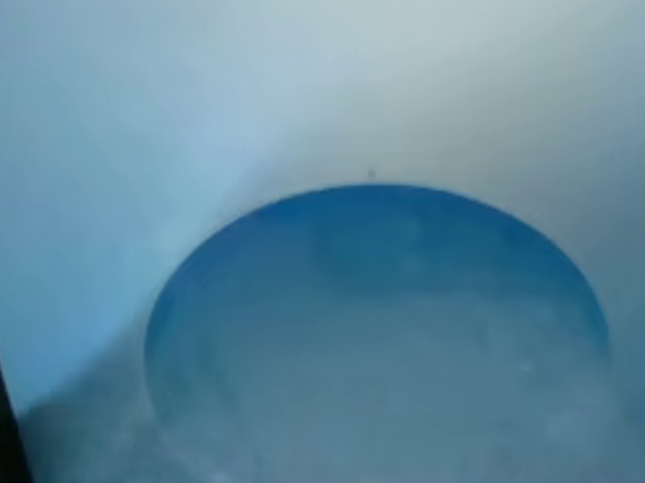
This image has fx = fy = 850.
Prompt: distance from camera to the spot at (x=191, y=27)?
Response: 0.062 metres

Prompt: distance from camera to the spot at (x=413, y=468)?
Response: 0.085 metres

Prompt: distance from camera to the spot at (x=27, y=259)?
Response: 0.075 metres

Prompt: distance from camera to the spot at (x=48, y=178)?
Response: 0.070 metres

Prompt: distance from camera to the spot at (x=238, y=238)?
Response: 0.072 metres

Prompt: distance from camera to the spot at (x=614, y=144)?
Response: 0.065 metres

